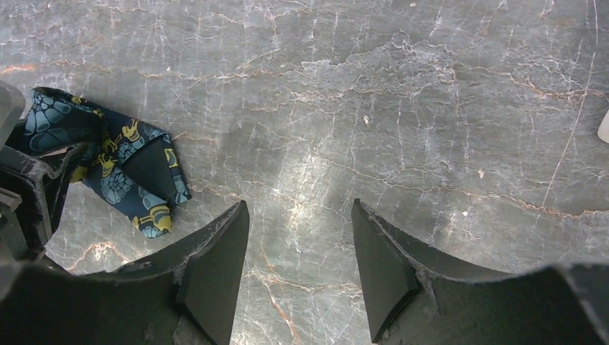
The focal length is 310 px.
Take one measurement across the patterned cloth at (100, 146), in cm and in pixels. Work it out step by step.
Physical size ≈ 12.6 cm
Opposite edges: (33, 100), (182, 202)
Size in pixels = √((182 - 33)² + (202 - 100)²) = 181 px
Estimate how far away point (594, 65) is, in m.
0.157
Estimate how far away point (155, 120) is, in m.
0.257
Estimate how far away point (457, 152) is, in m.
0.178
